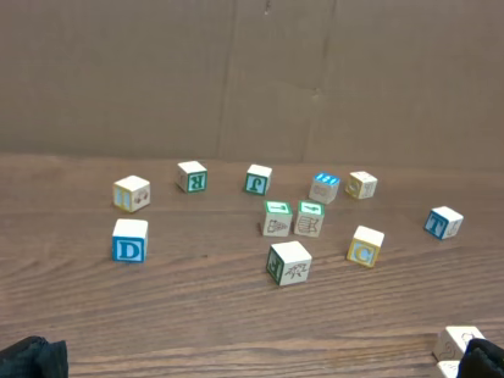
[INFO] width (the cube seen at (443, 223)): 3.9 cm.
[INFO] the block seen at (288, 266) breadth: 4.7 cm.
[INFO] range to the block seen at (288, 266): 37.3 cm.
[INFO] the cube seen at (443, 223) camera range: 50.2 cm.
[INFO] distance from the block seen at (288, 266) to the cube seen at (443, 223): 25.1 cm.
